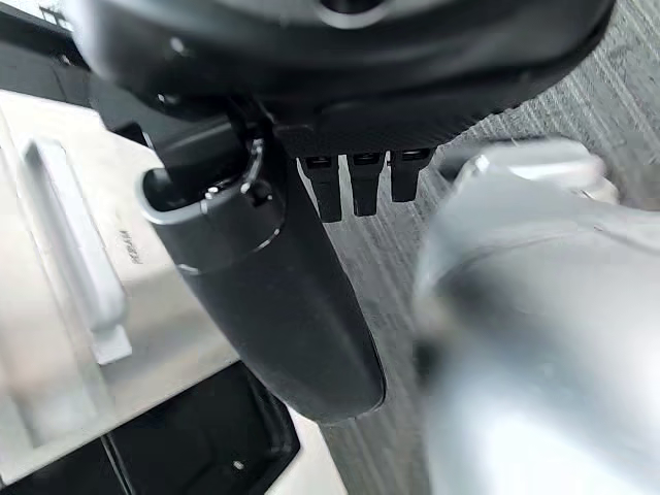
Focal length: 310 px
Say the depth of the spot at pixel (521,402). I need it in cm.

11.6 centimetres

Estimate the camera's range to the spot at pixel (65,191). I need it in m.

0.248 metres

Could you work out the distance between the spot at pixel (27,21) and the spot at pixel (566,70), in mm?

451 millimetres

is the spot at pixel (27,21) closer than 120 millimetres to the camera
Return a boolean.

False

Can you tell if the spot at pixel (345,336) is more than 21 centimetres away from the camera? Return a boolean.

False

